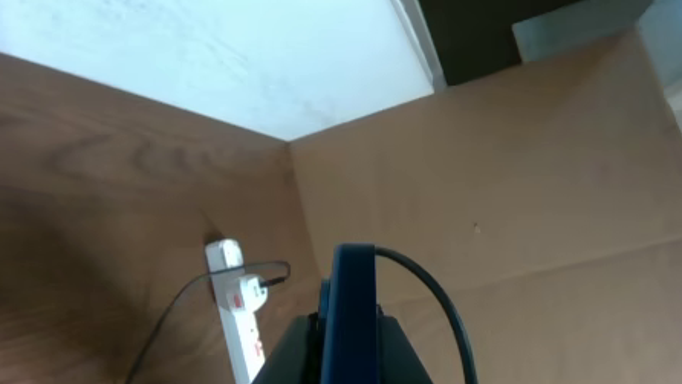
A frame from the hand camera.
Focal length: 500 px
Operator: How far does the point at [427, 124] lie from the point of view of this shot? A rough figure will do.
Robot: approx. 1.05 meters
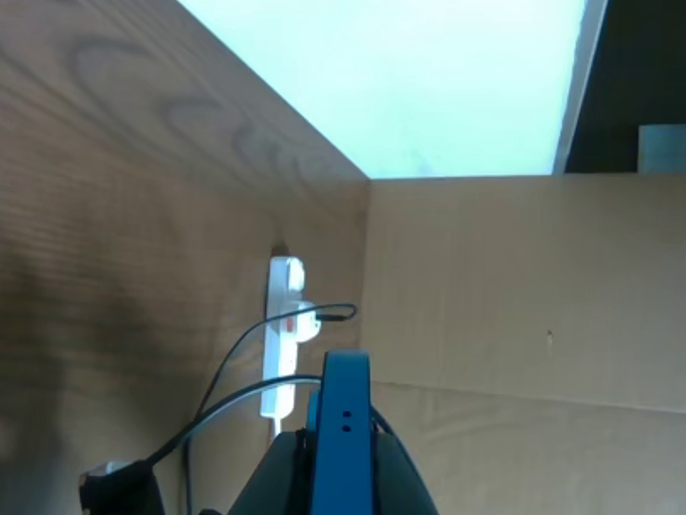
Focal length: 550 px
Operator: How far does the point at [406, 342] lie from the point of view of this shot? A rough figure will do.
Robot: approx. 1.07 meters
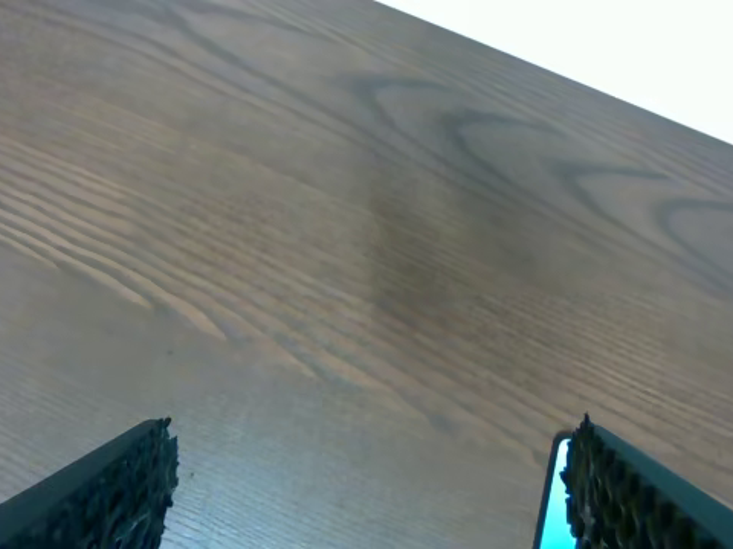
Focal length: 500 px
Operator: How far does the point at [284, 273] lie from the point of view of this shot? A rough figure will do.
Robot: approx. 0.39 meters
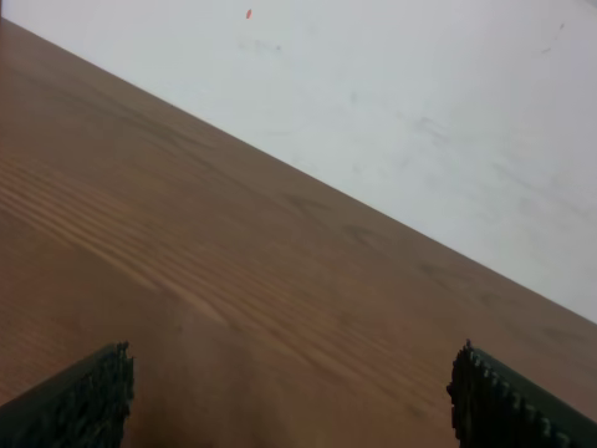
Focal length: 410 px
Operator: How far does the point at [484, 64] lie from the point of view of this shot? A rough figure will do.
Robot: approx. 0.52 meters
